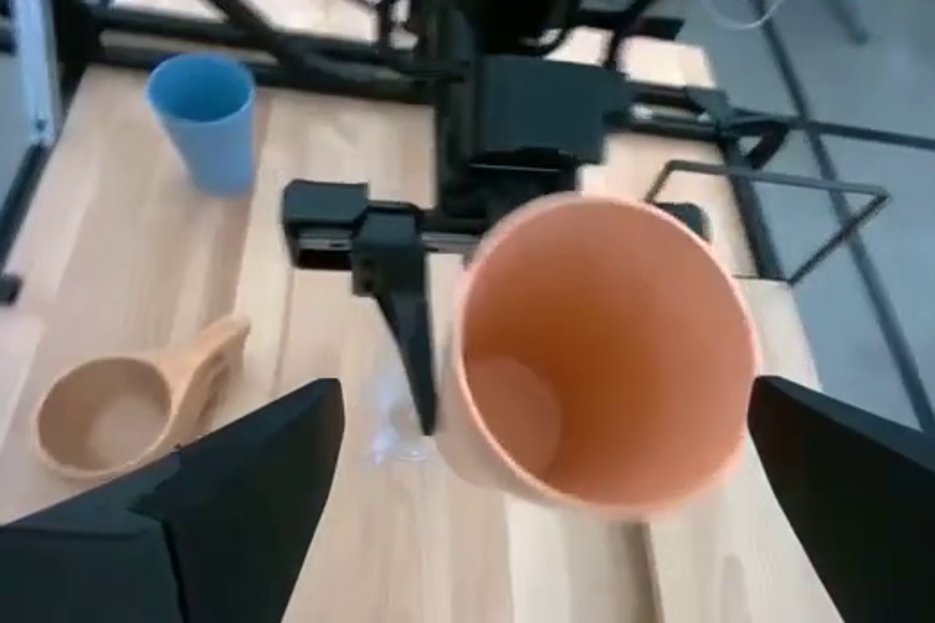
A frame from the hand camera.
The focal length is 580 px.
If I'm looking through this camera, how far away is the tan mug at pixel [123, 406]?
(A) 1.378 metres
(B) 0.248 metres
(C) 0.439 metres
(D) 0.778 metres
(C)
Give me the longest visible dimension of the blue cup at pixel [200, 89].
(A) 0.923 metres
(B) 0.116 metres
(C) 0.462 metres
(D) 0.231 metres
(B)
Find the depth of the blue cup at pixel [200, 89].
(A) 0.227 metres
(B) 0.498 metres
(B)
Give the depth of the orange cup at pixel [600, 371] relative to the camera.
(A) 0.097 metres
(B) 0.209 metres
(B)
